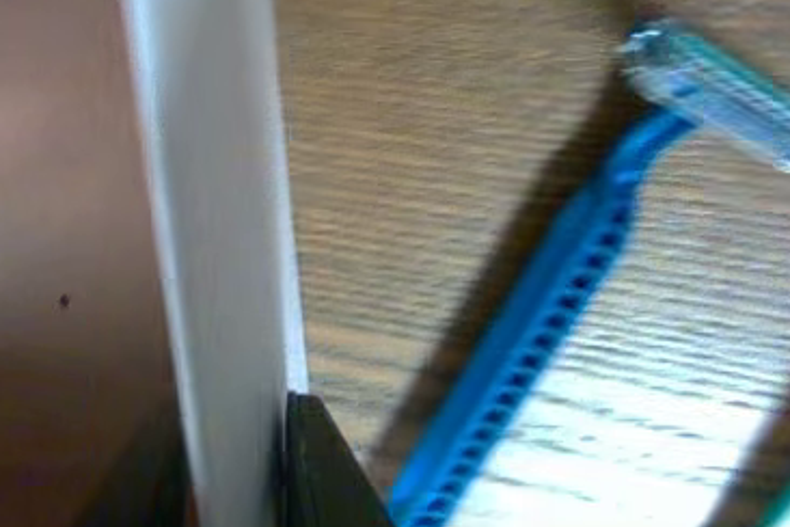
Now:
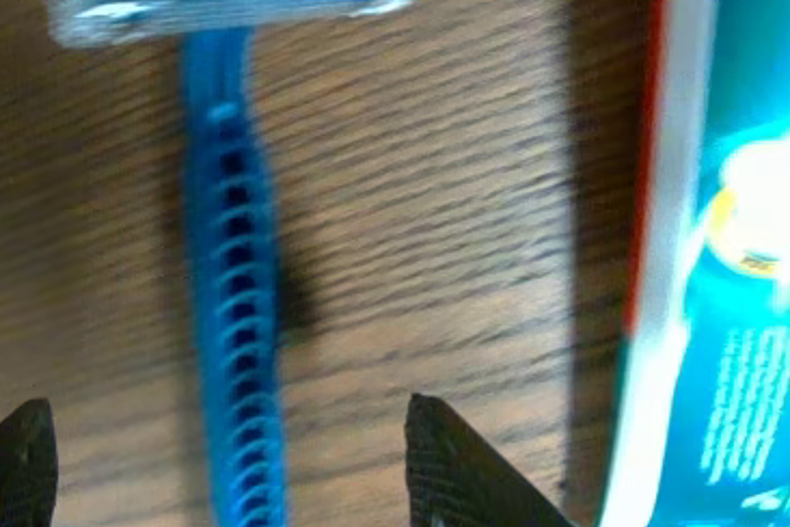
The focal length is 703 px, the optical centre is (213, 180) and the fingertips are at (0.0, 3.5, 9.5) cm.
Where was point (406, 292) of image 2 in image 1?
[645, 370]
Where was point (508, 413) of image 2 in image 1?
[664, 496]
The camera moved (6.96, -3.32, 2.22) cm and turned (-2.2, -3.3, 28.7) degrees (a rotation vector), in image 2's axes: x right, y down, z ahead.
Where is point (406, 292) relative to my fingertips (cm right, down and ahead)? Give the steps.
Match in image 1: (645, 370)
Lens distortion: small
With the camera's turn undone = (645, 370) rotated by (2.2, 3.3, -28.7) degrees = (733, 101)
Parallax in x = 733 - 406 = 327 px
Pixels from centre = 733 - 213 = 520 px
Depth = (focal length × move right - pixels from centre × move ahead) / parallax = (703 × 6.96 - 520 × 2.22) / 327 = (4892.88 - 1154.4) / 327 = 3738.48 / 327 = 11.4 cm
Right of the camera = (x - centre x) × depth / focal length = (406 - 213) × 11.4 / 703 = 3.1 cm
Down from the camera = (y - centre y) × depth / focal length = (292 - 180) × 11.4 / 703 = 1.8 cm
Offset = (right, down, depth) - fingertips = (3.1, 1.8, 11.4) - (0.0, 3.5, 9.5) = (3.1, -1.7, 1.9) cm
Is that point where the fingertips would close? no
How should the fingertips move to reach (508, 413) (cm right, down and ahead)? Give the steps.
Match in image 1: (664, 496)
Lens distortion: small
With the camera's turn undone = (664, 496) rotated by (2.2, 3.3, -28.7) degrees = (812, 206)
Parallax in x = 812 - 508 = 304 px
Pixels from centre = 812 - 213 = 599 px
Depth = (focal length × move right - pixels from centre × move ahead) / parallax = (703 × 6.96 - 599 × 2.22) / 304 = (4892.88 - 1329.78) / 304 = 3563.1 / 304 = 11.7 cm
Right of the camera = (x - centre x) × depth / focal length = (508 - 213) × 11.7 / 703 = 4.9 cm
Down from the camera = (y - centre y) × depth / focal length = (413 - 180) × 11.7 / 703 = 3.9 cm
Offset = (right, down, depth) - fingertips = (4.9, 3.9, 11.7) - (0.0, 3.5, 9.5) = (4.9, 0.4, 2.2) cm
Is that point where the fingertips would close? no
